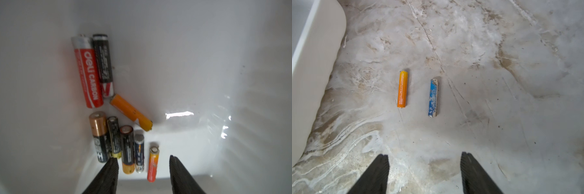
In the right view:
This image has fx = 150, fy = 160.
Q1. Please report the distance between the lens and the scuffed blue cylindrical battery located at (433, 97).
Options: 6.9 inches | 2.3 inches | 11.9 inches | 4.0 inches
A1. 6.9 inches

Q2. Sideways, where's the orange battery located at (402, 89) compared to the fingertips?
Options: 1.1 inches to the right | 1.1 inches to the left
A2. 1.1 inches to the left

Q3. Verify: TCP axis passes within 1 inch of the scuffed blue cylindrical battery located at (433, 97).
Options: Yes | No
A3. Yes

